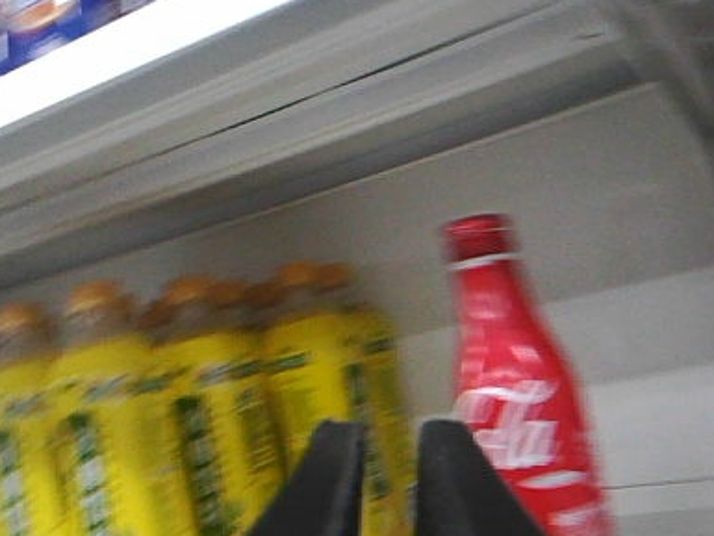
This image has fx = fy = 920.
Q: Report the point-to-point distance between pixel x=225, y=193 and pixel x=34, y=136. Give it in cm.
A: 33.5
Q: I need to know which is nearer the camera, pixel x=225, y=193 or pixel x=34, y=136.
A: pixel x=34, y=136
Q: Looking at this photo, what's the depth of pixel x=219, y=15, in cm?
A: 29.8
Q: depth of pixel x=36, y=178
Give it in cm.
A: 49.6
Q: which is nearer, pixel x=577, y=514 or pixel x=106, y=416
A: pixel x=577, y=514
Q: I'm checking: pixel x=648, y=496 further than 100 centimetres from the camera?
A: No.
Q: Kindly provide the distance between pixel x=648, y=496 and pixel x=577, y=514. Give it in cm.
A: 29.4
